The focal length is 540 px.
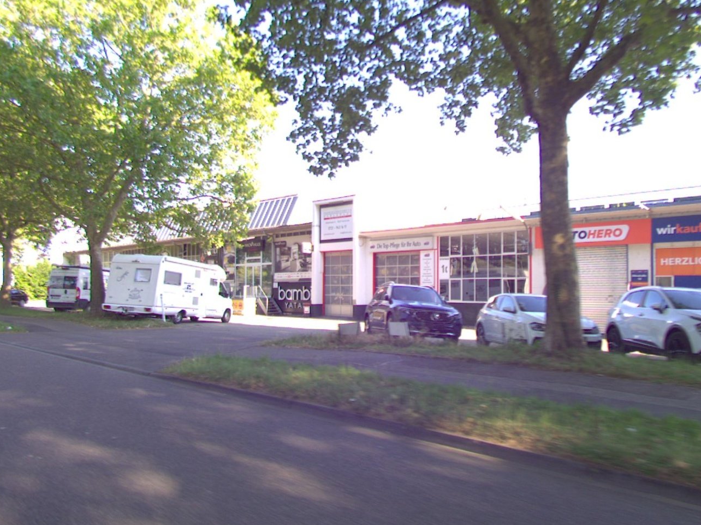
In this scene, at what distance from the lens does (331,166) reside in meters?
13.4

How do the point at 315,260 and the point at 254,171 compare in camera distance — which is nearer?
the point at 254,171

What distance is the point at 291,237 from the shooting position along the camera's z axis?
38109 millimetres

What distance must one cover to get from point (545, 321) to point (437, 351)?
8.83 ft

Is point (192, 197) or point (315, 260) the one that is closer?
point (192, 197)

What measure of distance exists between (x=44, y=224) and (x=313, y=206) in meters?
18.6

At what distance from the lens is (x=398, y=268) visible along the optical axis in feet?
116

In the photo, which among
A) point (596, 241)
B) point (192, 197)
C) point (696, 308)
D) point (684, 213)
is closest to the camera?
point (696, 308)

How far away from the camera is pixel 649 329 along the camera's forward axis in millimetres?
10752

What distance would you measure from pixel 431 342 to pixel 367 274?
70.2 ft

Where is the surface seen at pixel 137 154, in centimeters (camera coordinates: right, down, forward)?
(-746, -371, 1980)

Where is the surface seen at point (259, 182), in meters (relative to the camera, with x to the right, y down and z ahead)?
(-4.40, -3.75, 26.83)

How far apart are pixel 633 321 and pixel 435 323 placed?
4390 mm

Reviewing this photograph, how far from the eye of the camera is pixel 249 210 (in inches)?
1036

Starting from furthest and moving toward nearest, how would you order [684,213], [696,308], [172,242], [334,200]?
1. [172,242]
2. [334,200]
3. [684,213]
4. [696,308]

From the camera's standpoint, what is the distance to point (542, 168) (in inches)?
371

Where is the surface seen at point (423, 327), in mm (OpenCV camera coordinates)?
(1591, 1364, 11638)

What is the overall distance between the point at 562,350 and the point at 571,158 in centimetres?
324

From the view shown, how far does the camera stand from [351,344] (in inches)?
462

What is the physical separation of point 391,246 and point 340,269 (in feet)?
20.8

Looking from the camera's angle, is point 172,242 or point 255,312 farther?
point 172,242

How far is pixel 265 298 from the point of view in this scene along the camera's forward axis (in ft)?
128

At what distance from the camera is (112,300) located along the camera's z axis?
22.6m
